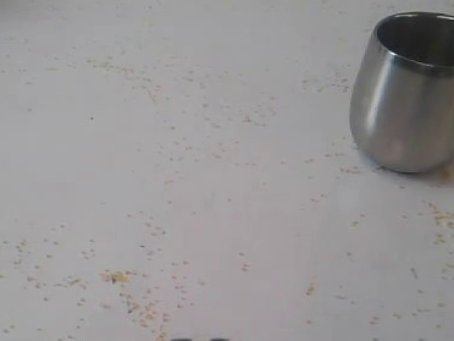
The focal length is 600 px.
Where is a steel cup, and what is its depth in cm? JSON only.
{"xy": [421, 91], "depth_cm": 32.6}
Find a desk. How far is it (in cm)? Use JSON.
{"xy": [23, 177], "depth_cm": 36.6}
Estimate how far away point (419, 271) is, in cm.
30.5
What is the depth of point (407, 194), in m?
0.353
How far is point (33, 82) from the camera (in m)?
0.457
